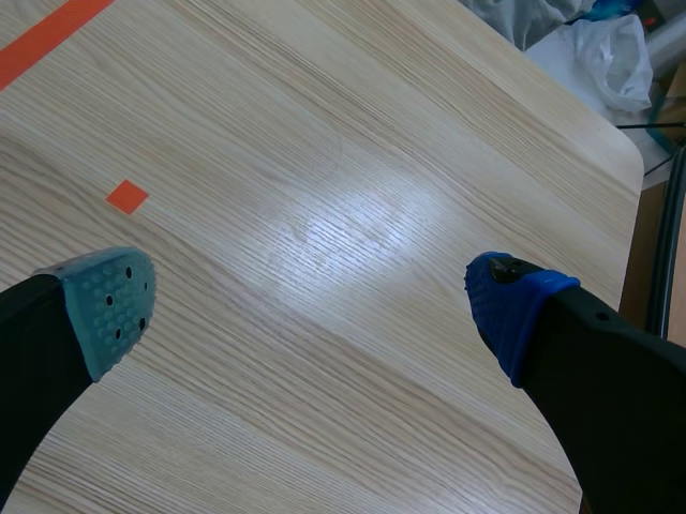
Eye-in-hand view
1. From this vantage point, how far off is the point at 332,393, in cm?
30 centimetres
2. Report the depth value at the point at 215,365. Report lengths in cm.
28 centimetres
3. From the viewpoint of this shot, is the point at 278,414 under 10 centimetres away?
no
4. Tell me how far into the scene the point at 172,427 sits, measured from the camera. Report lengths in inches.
10 inches
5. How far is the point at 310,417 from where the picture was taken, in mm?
292 millimetres
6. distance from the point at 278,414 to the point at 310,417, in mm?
23 millimetres
